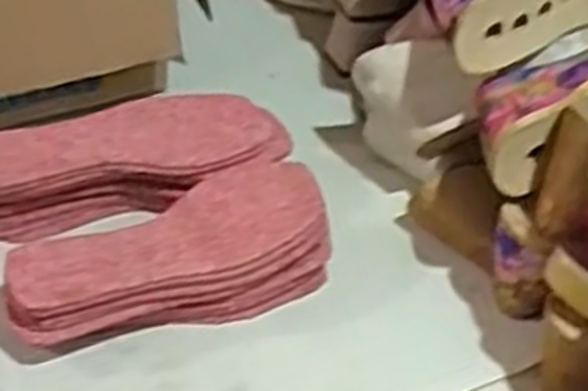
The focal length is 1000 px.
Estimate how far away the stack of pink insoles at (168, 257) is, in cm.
74.8
